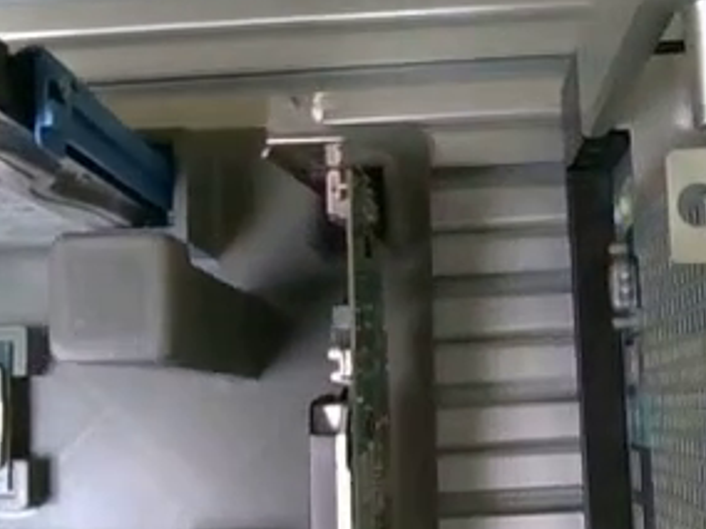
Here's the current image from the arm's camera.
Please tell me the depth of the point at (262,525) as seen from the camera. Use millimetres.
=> It's 347 millimetres away.
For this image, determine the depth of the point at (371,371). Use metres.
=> 0.30 metres or so.
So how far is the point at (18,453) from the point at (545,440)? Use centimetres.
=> They're about 19 centimetres apart.
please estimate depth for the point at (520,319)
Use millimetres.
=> That's 358 millimetres.
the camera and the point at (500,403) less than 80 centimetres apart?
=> Yes.
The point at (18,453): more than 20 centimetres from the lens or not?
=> Yes.
